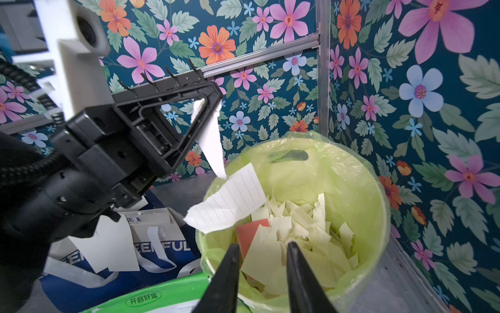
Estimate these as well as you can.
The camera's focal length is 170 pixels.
Q1. lateral offset of the white receipt at pixel 209,139 from the gripper fingers (cm)?
A1. That's 4 cm left.

Q2. what's the forward distance to the white receipt at pixel 209,139 from the fingertips along the gripper's pointing direction
Measure in cm.
A2. Roughly 8 cm.

